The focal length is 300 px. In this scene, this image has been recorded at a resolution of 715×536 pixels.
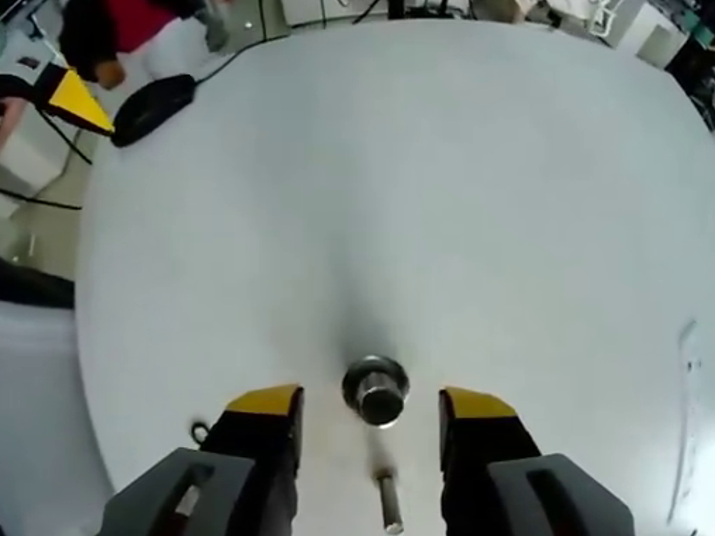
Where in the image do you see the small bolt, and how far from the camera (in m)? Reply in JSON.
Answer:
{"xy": [387, 498], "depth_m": 0.123}

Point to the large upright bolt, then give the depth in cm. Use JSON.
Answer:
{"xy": [376, 390], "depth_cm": 10.6}

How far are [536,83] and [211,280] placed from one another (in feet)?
1.183

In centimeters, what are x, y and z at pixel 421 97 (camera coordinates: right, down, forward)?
(5.5, -14.6, 22.3)

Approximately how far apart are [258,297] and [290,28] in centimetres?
180.5

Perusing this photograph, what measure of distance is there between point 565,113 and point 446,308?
0.248 metres

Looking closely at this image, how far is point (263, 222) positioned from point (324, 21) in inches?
69.20

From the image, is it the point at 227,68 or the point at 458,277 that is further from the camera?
the point at 227,68

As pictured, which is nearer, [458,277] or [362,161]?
[458,277]

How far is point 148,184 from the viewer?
0.210m

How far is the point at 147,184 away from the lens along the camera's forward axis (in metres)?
0.210

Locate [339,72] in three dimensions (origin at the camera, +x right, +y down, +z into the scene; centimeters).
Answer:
(-1.6, -17.9, 23.3)

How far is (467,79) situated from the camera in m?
0.230

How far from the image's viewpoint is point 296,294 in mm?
184

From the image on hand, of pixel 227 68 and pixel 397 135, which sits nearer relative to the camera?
pixel 397 135

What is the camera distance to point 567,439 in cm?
15.2

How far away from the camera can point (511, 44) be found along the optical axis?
0.826 ft

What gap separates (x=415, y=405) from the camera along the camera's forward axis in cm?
16.5

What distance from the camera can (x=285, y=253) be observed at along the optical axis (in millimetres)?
191
